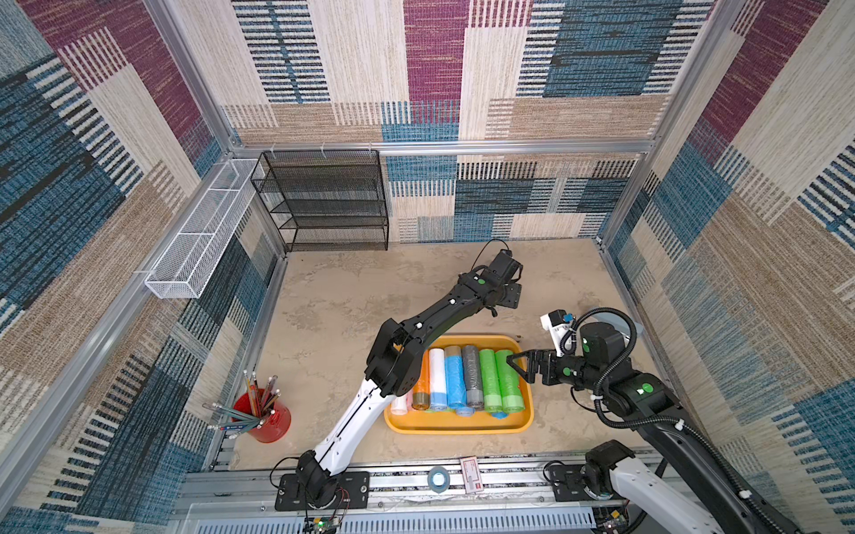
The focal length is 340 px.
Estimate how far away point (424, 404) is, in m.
0.801
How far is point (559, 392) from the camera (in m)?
0.892
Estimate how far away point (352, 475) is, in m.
0.764
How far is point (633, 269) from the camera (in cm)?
111.7
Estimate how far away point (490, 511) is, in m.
0.727
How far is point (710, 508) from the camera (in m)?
0.457
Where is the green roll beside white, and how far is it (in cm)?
(492, 393), 80.6 cm
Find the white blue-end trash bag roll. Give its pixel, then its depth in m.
(437, 362), 0.862 m
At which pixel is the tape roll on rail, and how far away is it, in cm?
(437, 488), 74.0 cm
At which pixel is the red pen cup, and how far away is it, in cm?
(257, 410), 78.8 cm
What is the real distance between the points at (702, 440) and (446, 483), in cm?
50.0
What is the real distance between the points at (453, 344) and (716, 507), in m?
0.569
